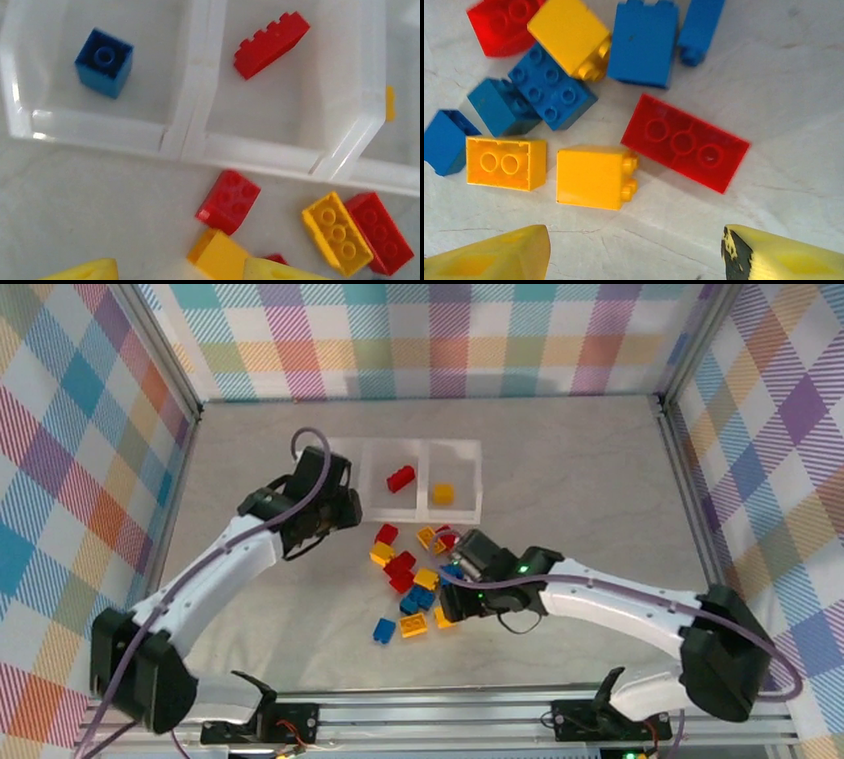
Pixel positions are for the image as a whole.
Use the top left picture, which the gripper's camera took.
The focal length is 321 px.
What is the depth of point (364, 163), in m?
0.250
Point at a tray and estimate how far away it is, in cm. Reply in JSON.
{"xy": [190, 81], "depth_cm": 20.0}
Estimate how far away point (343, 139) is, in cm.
23.0
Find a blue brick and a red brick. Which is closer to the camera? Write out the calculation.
Blue brick: pixel (104, 62), depth: about 23.7 cm
Red brick: pixel (271, 44), depth: about 26.4 cm
Compare the depths: 23.7 < 26.4
Closer: blue brick
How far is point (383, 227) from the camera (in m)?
0.270
